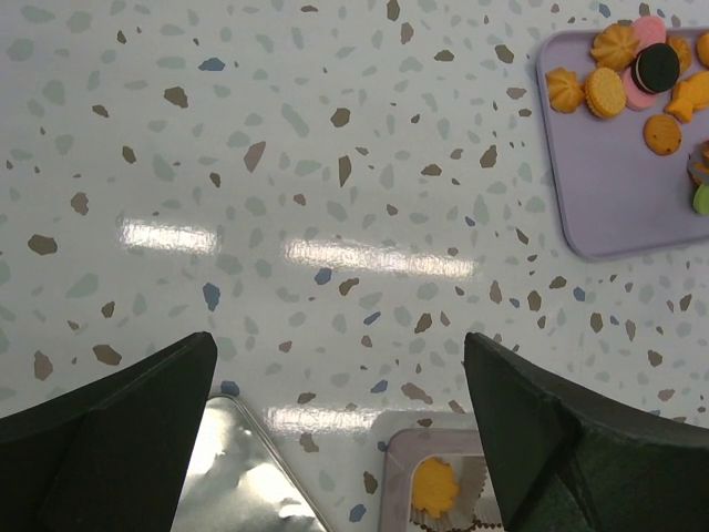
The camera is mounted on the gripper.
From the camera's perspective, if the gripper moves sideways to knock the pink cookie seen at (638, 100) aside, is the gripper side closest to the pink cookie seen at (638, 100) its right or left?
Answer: right
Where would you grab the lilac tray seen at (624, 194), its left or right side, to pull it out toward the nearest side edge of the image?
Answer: right
